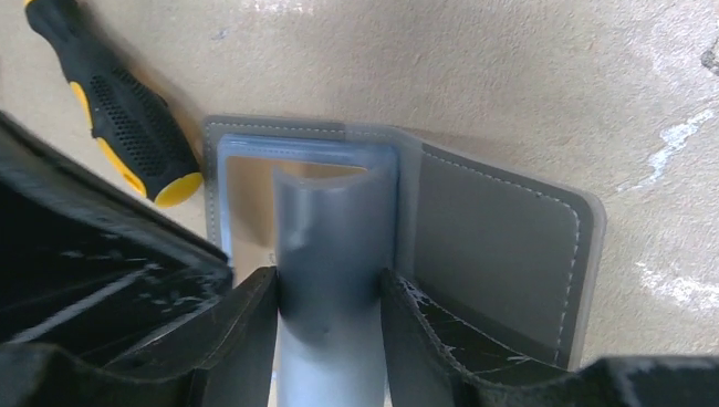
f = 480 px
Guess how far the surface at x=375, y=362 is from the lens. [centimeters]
Estimated at 15.3 centimeters.
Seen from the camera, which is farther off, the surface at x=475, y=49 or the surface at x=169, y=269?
The surface at x=475, y=49 is the farther one.
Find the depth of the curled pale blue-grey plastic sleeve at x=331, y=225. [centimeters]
Estimated at 12.9 centimeters.
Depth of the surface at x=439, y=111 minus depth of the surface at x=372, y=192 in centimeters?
2.2 centimeters.
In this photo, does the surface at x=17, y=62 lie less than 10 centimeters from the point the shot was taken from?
No.
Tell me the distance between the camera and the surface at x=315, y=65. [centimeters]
The surface at x=315, y=65 sits about 16.7 centimeters away.
